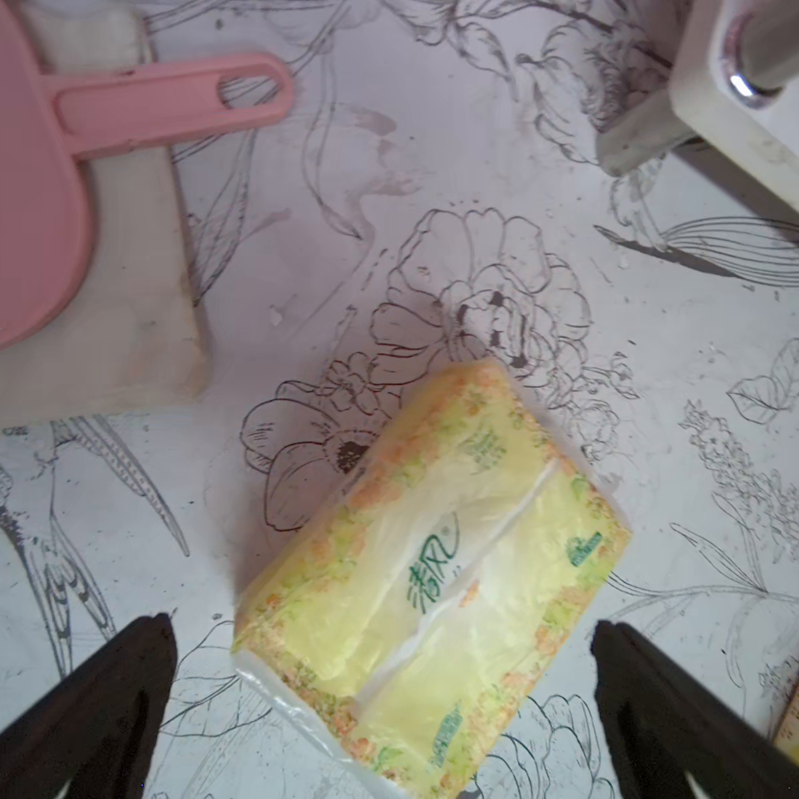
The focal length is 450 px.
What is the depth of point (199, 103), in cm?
15.9
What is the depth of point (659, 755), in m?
0.08
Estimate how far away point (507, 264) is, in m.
0.20
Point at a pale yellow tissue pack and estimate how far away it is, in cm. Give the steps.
Position in the image: (407, 620)
Edges: (312, 738), (559, 450)
Size in the image = sqrt((559 - 312)^2 + (738 - 450)^2) = 379 px
True size ≈ 12.0 cm
Distance from the camera = focal length * true size / size in the image = 450 * 12.0 / 379 = 14.2 cm
